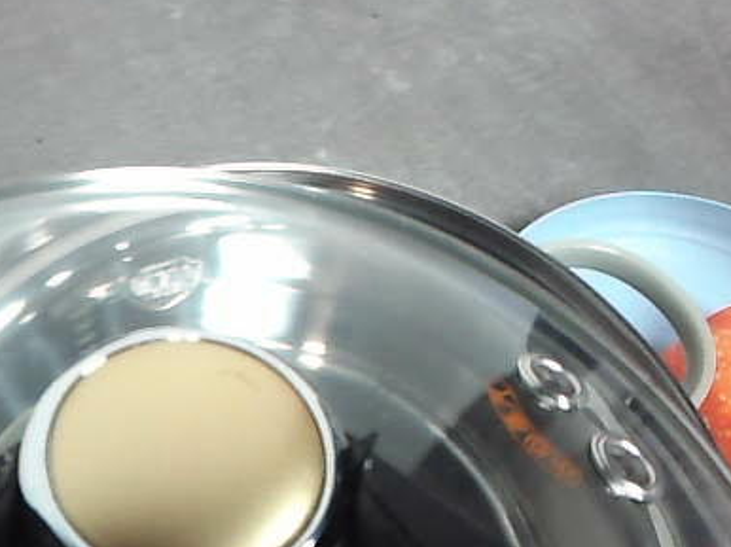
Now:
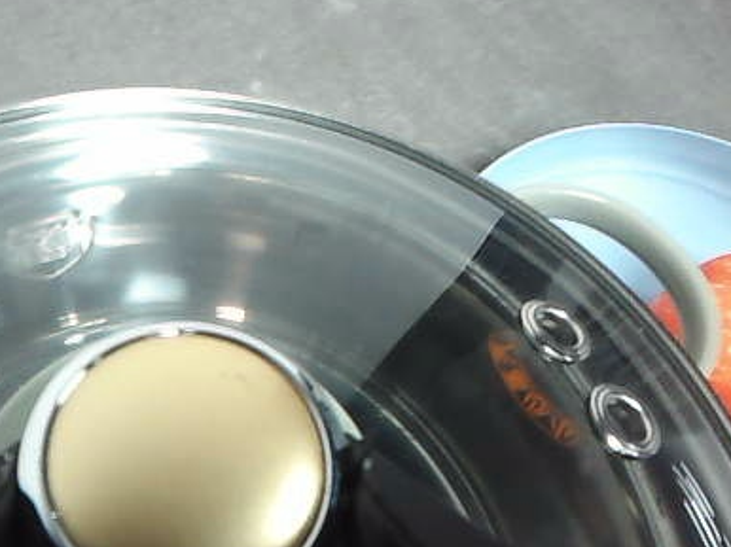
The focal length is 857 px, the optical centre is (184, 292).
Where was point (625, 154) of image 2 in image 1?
[650, 218]
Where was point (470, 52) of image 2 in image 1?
[511, 126]
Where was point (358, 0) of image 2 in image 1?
[412, 81]
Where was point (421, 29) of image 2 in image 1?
[468, 106]
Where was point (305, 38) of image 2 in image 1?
[365, 113]
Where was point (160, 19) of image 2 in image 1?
[238, 95]
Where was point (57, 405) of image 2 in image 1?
moved
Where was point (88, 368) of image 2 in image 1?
moved
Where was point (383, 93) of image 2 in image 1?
[434, 161]
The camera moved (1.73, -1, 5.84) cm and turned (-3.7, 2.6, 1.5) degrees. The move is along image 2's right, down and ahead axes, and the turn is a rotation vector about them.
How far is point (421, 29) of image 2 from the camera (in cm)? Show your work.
Same point in image 1: (468, 106)
Lens distortion: small
With the camera's turn undone = (468, 106) rotated by (3.7, -2.6, -1.5) degrees = (424, 43)
Parallax in y = 43 - 29 = 14 px
Pixels from centre = 43 - 292 = -249 px
Depth = (focal length * move down - pixels from centre * move ahead) / parallax = (857 * (-1) - (-249) * 5.84) / 14 = (-857 - (-1454.16)) / 14 = 597.16 / 14 = 42.7 cm
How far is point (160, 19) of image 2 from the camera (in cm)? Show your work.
Same point in image 1: (238, 95)
Lens distortion: small
With the camera's turn undone = (238, 95) rotated by (3.7, -2.6, -1.5) degrees = (194, 35)
Parallax in x = 194 - 160 = 34 px
Pixels from centre = 194 - 184 = 10 px
Depth = (focal length * move right - pixels from centre * move ahead) / parallax = (857 * 1.73 - 10 * 5.84) / 34 = (1482.61 - 58.4) / 34 = 1424.21 / 34 = 41.9 cm
